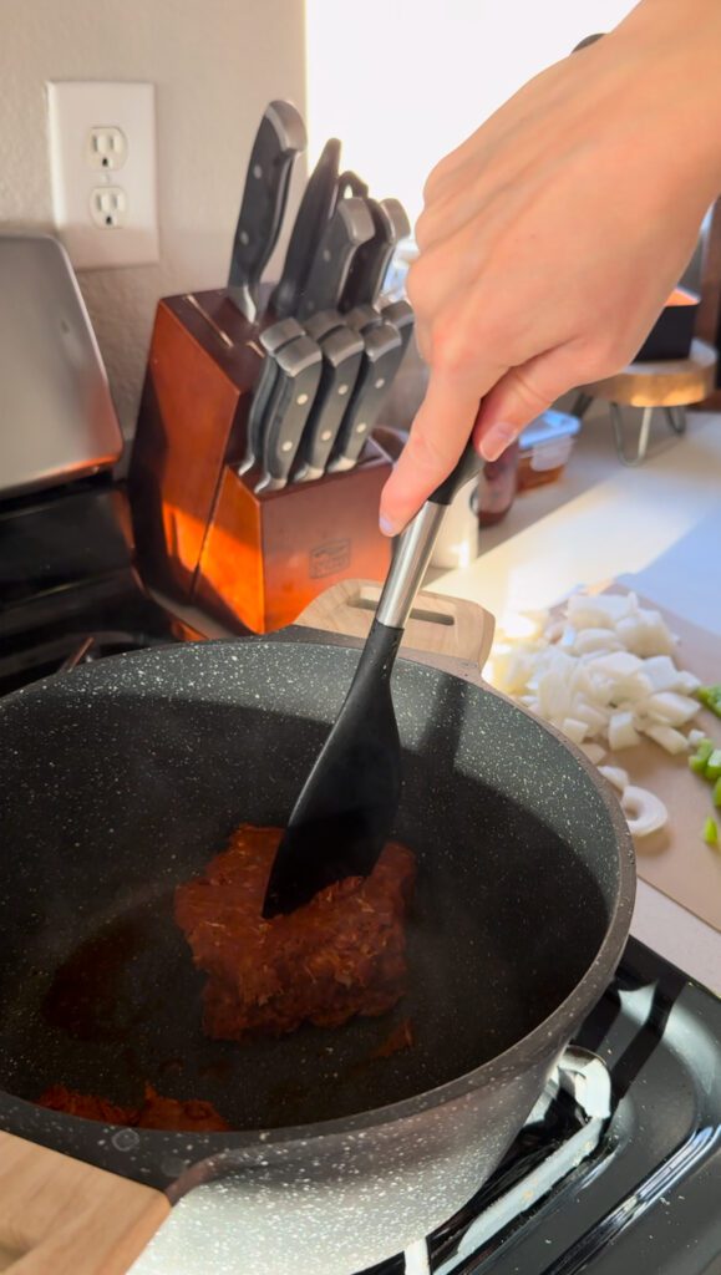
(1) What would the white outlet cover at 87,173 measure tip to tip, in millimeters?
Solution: about 110 millimeters
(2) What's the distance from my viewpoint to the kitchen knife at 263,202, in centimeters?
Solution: about 98.5 centimeters
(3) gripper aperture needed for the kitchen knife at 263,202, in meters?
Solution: about 0.024 meters
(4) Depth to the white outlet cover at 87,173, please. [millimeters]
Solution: about 1006 millimeters
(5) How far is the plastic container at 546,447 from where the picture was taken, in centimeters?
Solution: about 127.1 centimeters
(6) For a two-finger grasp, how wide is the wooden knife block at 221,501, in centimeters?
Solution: about 15.3 centimeters
